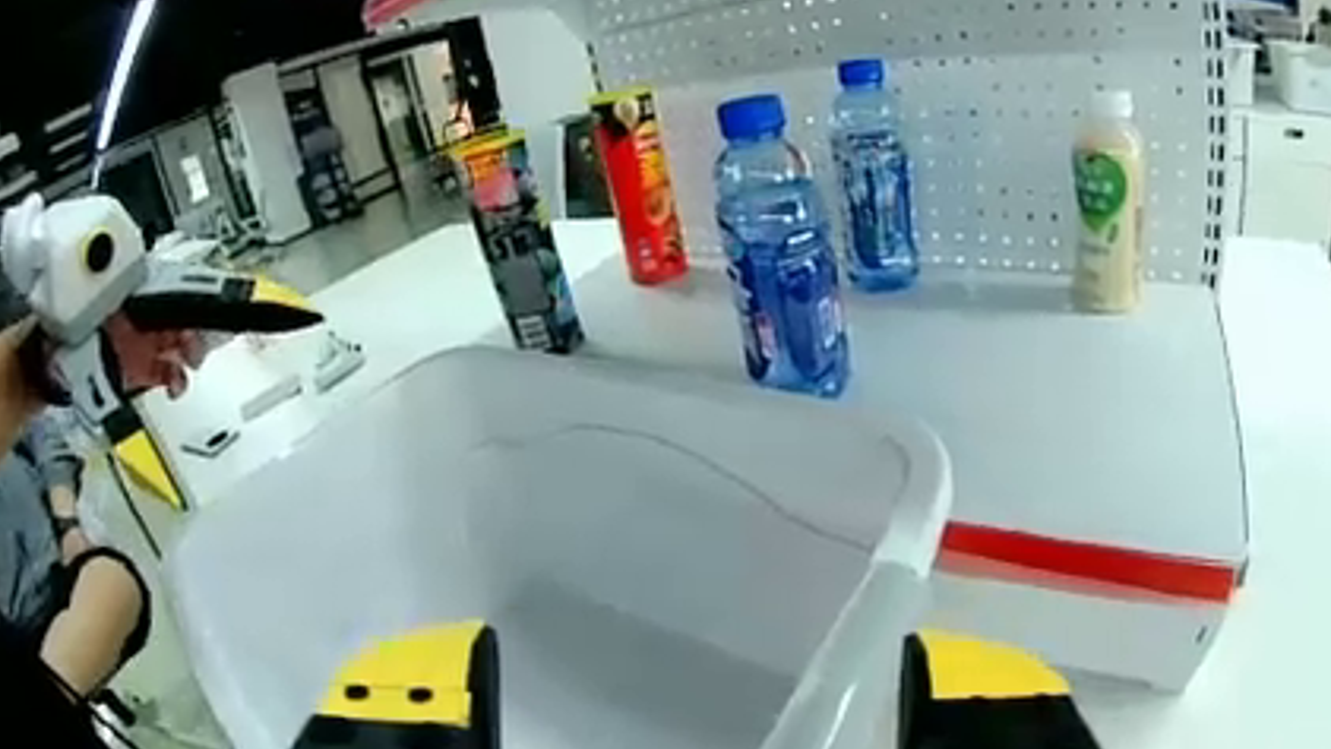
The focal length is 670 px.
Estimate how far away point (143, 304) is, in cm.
29.2
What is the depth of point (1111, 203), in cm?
43.4
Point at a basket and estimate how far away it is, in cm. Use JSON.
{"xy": [693, 557], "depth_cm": 42.8}
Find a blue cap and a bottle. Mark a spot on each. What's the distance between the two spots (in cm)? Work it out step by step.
Blue cap: at (744, 115), depth ≈ 37.7 cm
Bottle: at (772, 225), depth ≈ 39.2 cm
Offset across the image ≈ 6.6 cm
Depth offset = 39.2 - 37.7 = 1.5 cm
Straight-line distance = sqrt(offset across the image^2 + depth offset^2) = sqrt(6.6^2 + 1.5^2) = 6.8 cm
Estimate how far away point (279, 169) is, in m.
5.781
